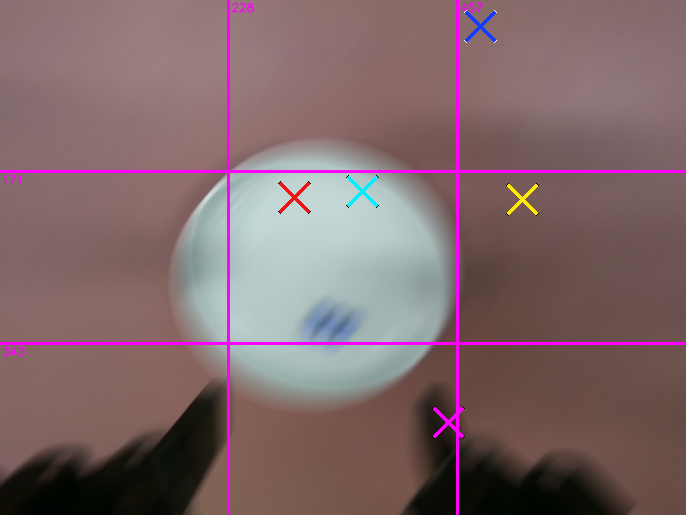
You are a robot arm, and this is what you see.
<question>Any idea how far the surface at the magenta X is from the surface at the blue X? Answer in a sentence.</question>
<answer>Measured point to point, the surface at the magenta X and the surface at the blue X are 24.9 cm apart.</answer>
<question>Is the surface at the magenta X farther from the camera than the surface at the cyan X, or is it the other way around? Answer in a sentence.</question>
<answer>From the camera's viewpoint, the farther of the surface at the magenta X and the surface at the cyan X is the surface at the cyan X.</answer>
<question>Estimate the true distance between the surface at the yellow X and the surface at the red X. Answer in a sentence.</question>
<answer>A string stretched from the surface at the yellow X to the surface at the red X would measure 16.8 cm.</answer>
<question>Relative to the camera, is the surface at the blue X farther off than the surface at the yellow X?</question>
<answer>no</answer>
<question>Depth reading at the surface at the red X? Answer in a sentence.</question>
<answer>Seen from the camera, the surface at the red X lies at a depth of 30.2 cm.</answer>
